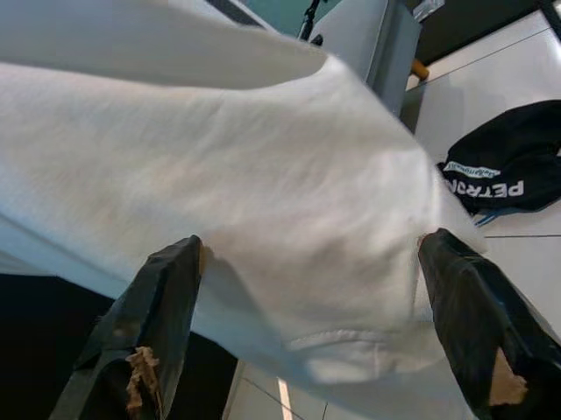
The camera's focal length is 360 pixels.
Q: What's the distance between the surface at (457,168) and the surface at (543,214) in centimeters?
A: 19.9
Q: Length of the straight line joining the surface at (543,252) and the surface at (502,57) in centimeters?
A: 51.1
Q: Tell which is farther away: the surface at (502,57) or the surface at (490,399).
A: surface at (502,57)
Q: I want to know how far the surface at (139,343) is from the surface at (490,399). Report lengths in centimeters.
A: 6.9
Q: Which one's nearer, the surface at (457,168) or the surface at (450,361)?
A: surface at (450,361)
